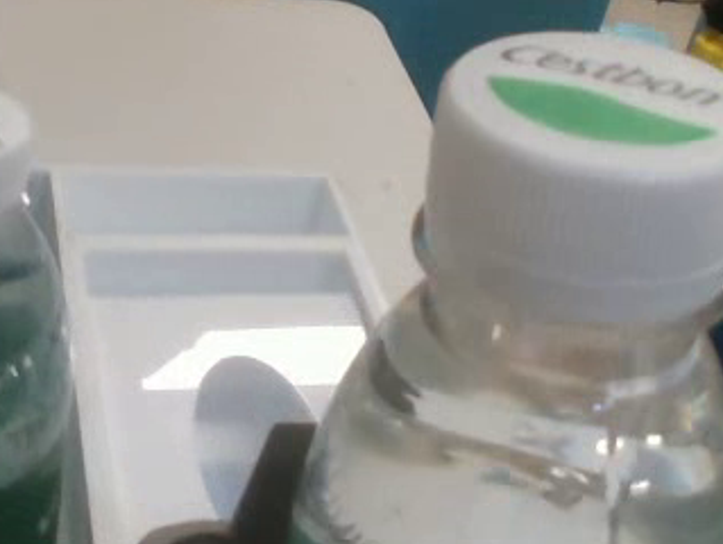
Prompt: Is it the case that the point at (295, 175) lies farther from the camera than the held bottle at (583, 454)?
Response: Yes

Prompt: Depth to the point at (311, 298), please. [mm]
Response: 458 mm

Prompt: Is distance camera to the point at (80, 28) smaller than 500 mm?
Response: No

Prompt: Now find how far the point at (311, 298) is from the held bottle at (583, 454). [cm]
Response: 31.8 cm

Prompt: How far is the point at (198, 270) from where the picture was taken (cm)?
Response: 45.9 cm

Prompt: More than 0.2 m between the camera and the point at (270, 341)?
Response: Yes

